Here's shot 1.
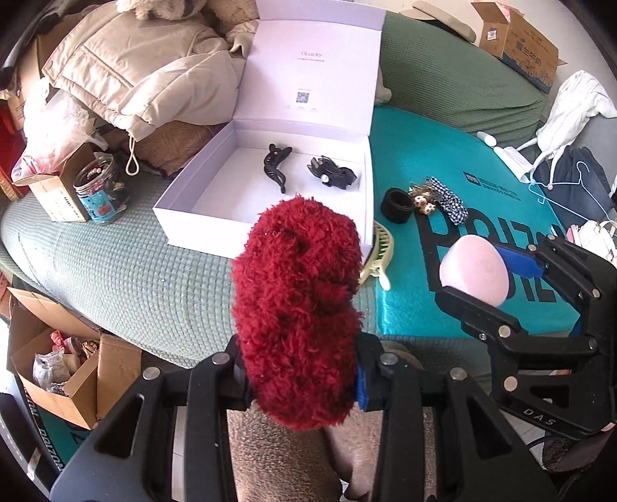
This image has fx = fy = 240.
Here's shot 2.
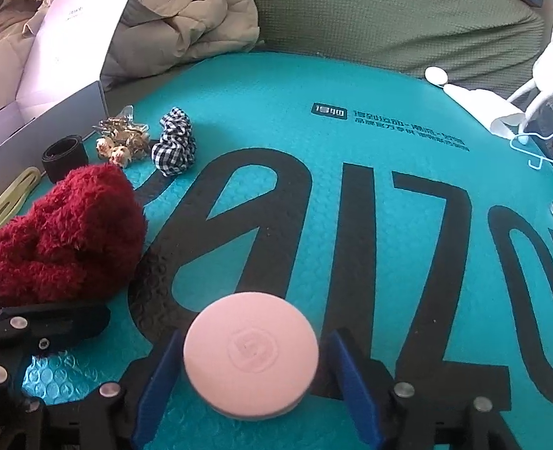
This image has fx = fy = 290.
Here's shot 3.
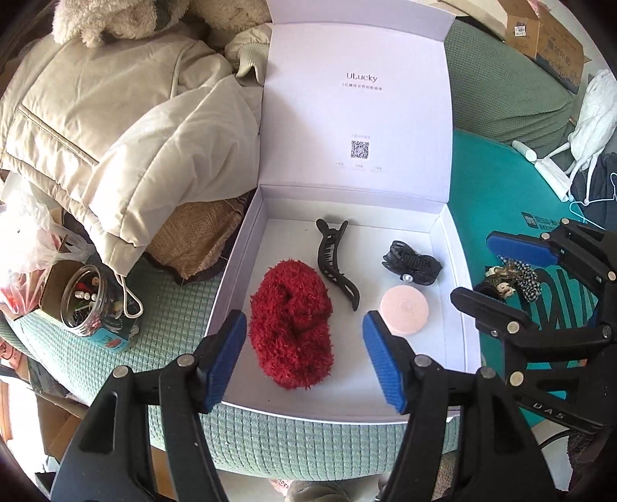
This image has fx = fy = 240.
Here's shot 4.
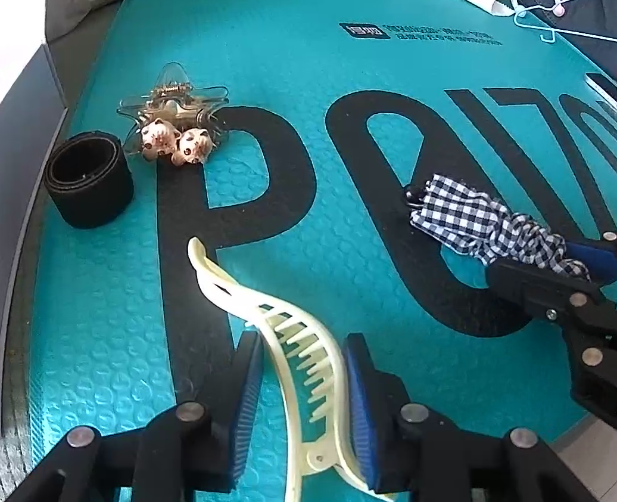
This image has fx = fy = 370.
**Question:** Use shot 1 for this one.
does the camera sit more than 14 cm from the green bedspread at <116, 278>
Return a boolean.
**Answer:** true

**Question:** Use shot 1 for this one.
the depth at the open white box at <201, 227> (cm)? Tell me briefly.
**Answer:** About 22.2 cm from the camera.

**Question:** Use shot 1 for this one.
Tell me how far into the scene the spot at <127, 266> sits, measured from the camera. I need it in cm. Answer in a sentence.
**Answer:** The camera is 23.6 cm from the spot at <127, 266>.

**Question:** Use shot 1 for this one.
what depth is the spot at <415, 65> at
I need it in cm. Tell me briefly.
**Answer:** Estimated at 51.0 cm.

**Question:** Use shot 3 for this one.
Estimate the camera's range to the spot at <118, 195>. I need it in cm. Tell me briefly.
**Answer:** Approximately 12.9 cm.

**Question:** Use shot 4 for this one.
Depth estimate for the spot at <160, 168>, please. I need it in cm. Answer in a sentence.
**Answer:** The depth is 17.7 cm.

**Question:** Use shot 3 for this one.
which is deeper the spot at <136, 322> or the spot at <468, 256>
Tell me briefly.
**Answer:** the spot at <468, 256>

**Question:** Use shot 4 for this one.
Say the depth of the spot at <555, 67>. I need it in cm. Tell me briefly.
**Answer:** Somewhere near 31.5 cm.

